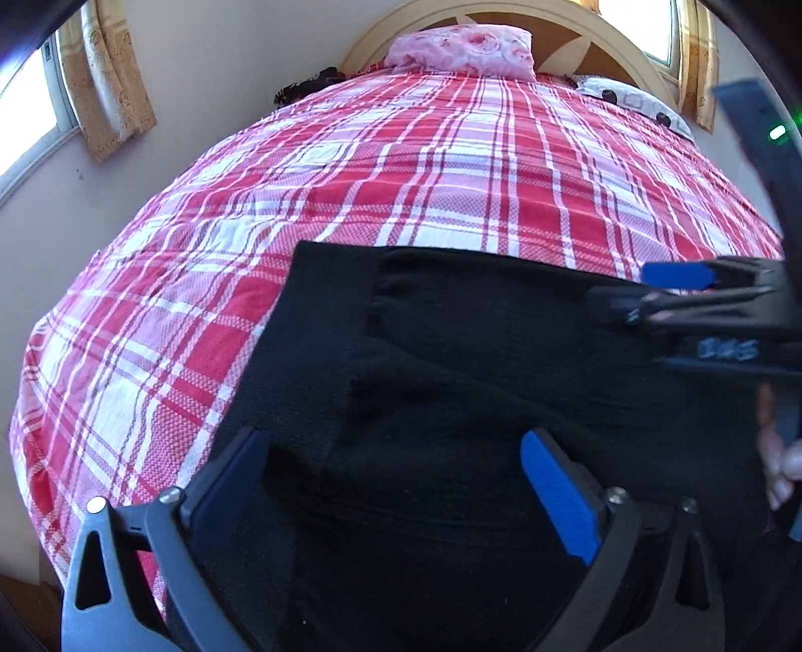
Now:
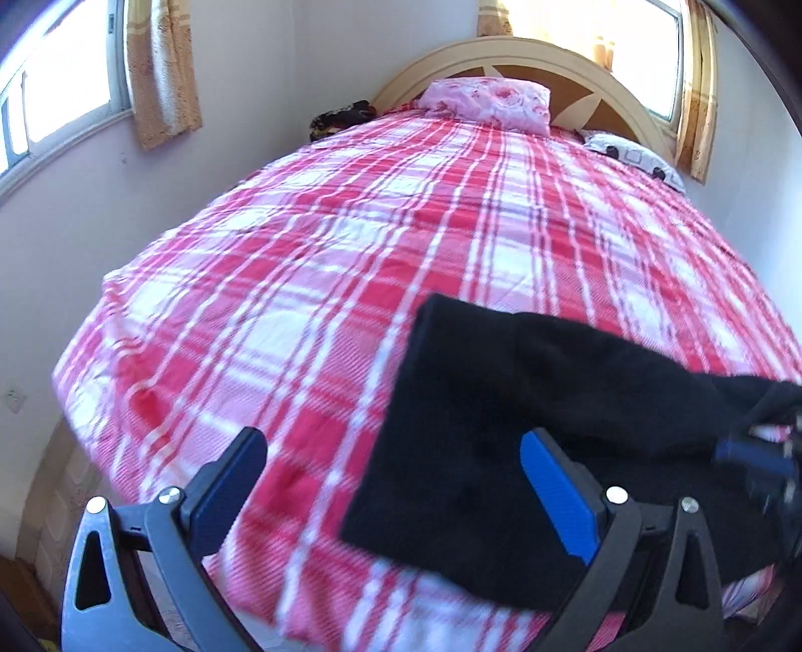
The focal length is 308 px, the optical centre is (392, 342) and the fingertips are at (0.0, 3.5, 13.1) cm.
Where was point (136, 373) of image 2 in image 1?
[34, 453]
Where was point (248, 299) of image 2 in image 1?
[102, 362]
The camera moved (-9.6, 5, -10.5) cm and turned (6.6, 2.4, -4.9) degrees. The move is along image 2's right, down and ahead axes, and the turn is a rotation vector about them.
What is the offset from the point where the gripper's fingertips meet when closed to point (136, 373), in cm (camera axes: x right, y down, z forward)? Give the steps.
In image 1: (34, 453)
Lens distortion: too large to triangulate
Estimated depth ≈ 18.0 cm
Right of the camera ≈ -20.3 cm
Down from the camera ≈ 2.5 cm
From the fingertips = (right, down, depth) − fingertips = (-20.3, 2.5, 18.0) − (0.0, 3.5, 13.1) = (-20.3, -1.0, 4.9) cm
Between the fingers? no
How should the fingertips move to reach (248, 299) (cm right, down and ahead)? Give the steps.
In image 1: (102, 362)
Lens distortion: too large to triangulate
Estimated depth ≈ 24.5 cm
Right of the camera ≈ -12.4 cm
Down from the camera ≈ -3.7 cm
From the fingertips = (right, down, depth) − fingertips = (-12.4, -3.7, 24.5) − (0.0, 3.5, 13.1) = (-12.4, -7.2, 11.4) cm
Between the fingers? no
